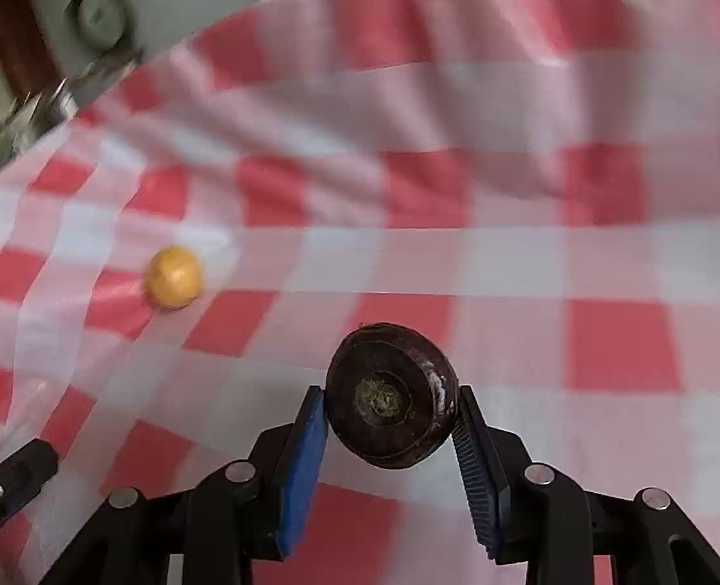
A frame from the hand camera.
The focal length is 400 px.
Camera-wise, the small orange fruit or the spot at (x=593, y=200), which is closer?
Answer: the spot at (x=593, y=200)
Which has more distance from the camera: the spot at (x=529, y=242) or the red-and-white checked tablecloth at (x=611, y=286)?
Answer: the spot at (x=529, y=242)
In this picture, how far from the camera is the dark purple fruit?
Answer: roughly 0.111 metres
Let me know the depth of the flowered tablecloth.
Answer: I can't see the flowered tablecloth here.
